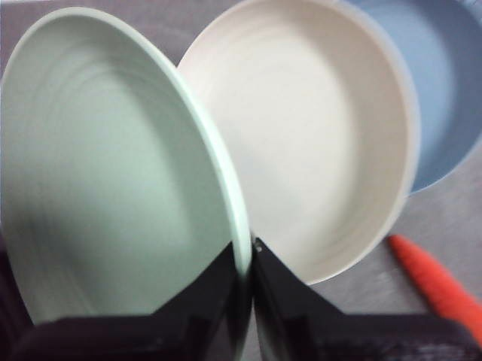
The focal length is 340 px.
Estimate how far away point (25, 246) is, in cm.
21.7
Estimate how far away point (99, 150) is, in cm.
17.7
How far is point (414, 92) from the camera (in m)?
0.314
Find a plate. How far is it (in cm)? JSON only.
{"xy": [302, 83], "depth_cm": 23.6}
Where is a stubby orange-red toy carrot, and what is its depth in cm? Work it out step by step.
Pixel: (446, 295)
Opposite edges: (427, 299), (451, 275)
Apparent size = sqrt((451 - 427)^2 + (299 - 275)^2) = 34 px
True size: about 3.3 cm
Depth = focal length * true size / apparent size = 340 * 3.3 / 34 = 33.0 cm
